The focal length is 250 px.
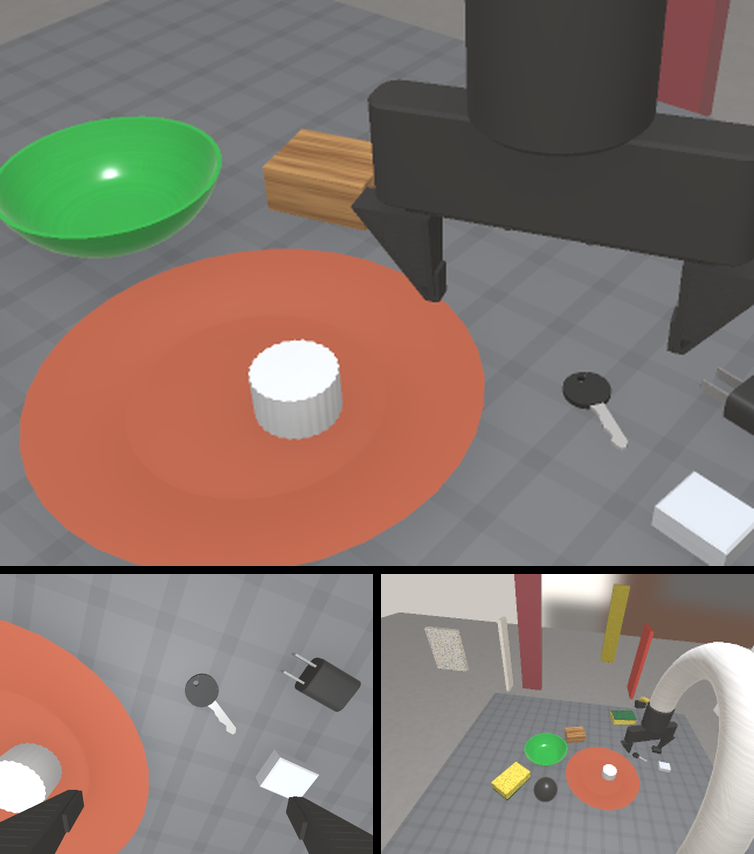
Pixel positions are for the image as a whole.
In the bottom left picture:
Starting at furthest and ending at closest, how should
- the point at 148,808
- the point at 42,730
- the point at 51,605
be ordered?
the point at 148,808 → the point at 42,730 → the point at 51,605

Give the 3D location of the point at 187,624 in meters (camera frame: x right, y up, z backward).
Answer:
(0.001, 0.059, -0.166)

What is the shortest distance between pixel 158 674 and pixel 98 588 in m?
0.065

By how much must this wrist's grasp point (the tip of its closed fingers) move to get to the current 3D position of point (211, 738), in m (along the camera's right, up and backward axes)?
(0.020, 0.025, -0.070)

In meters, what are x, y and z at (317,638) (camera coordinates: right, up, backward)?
(0.088, 0.051, -0.170)

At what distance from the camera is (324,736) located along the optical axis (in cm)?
19.6

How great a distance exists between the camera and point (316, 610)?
0.164 m

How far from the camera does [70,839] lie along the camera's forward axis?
0.715ft

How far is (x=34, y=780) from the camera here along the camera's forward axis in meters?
0.172

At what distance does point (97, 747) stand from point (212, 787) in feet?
0.326

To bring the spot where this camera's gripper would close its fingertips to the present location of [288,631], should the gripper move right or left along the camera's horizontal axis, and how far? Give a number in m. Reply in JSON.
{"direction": "right", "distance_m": 0.069}

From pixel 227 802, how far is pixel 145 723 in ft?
0.326

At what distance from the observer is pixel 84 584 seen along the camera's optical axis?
0.515 ft

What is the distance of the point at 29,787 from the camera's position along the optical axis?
0.572ft

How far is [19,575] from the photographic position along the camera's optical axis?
0.155 m

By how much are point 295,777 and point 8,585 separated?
0.235m

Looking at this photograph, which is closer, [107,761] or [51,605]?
[51,605]

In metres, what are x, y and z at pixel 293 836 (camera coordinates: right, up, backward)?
(0.099, -0.113, -0.232)

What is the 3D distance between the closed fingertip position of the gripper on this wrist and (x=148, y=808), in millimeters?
106

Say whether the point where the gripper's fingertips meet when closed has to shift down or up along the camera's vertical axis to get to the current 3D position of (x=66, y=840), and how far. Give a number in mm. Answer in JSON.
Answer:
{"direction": "down", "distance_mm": 67}

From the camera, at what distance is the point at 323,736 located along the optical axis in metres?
0.196

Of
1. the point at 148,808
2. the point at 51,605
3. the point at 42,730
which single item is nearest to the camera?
the point at 51,605

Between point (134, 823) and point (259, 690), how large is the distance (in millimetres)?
145

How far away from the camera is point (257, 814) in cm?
22.2

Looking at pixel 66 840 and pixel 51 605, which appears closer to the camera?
pixel 51 605

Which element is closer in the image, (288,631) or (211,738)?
(288,631)

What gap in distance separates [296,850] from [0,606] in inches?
12.11
